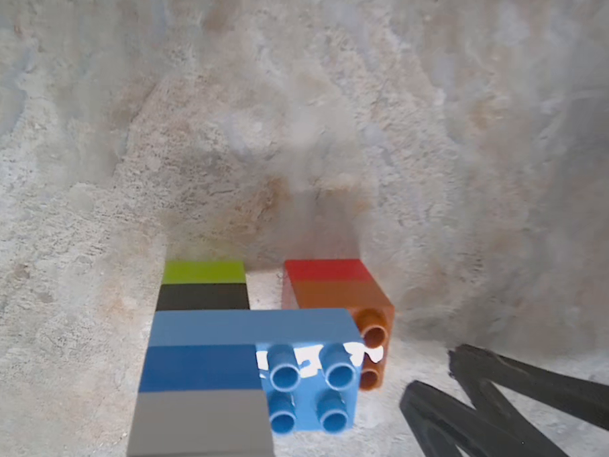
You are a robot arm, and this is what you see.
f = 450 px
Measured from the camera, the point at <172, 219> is 6.5 in away.
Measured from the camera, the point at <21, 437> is 7.2 in away.
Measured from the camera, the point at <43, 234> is 6.2 in away.
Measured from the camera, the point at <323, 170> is 6.7 in away.
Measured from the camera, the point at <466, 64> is 6.6 in away.
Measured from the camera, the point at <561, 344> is 8.5 in away.
